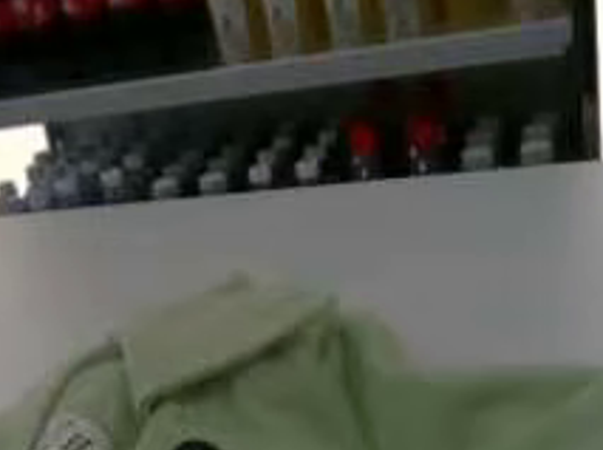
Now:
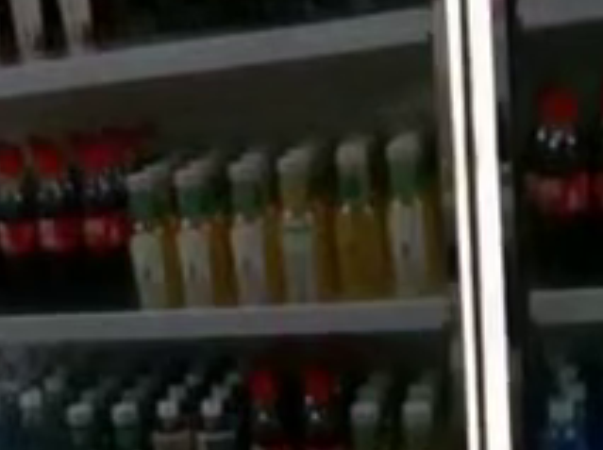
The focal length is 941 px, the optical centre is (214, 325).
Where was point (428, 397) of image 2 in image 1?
[547, 136]
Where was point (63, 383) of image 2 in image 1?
[143, 160]
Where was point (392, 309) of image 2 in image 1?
[507, 36]
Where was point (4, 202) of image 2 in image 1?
out of view
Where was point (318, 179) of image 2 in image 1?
out of view
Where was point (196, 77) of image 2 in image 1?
out of view
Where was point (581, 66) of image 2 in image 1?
out of view
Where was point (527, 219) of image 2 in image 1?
out of view
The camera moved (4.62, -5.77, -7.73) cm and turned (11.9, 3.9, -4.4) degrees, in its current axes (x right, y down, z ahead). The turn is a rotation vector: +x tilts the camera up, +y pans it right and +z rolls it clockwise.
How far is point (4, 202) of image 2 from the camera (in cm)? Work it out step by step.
Same point in image 1: out of view, so can't triangulate
Depth by eye ≈ 136.5 cm
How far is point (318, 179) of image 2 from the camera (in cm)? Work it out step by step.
Same point in image 1: out of view, so can't triangulate
Depth by eye ≈ 126.1 cm
